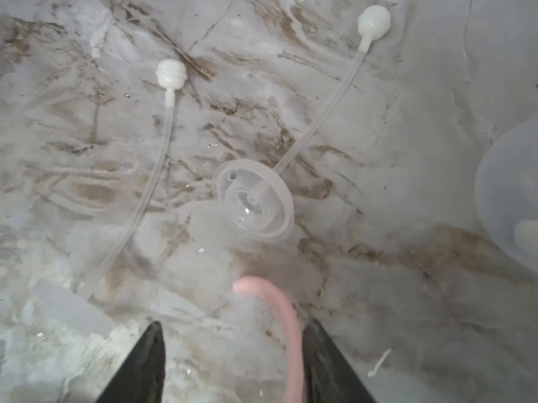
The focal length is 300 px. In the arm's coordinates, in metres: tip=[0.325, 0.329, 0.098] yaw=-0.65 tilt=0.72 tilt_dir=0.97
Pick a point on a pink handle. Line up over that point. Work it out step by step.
Pink handle: pixel (282, 304)
Going straight down, the gripper lands at: (242, 298)
Error right in the picture ≈ 0.021 m
Error up in the picture ≈ -0.001 m
Picture right, in the arm's axes = (cos(yaw), sin(yaw)) = (cos(-0.65), sin(-0.65)) = (0.796, -0.605)
Picture up, in the arm's axes = (-sin(yaw), cos(yaw)) = (0.605, 0.796)
Move = error right × picture right + error up × picture up = 0.021 × (0.796, -0.605) + (-0.001) × (0.605, 0.796) = (0.016, -0.014) m
New position = tip + move = (0.325, 0.329) + (0.016, -0.014) = (0.341, 0.315) m
Distance to move = √(0.016² + (-0.014)²) = 0.021 m
Already lined up (within 0.02 m)? 0.021 ≥ 0.02, so no
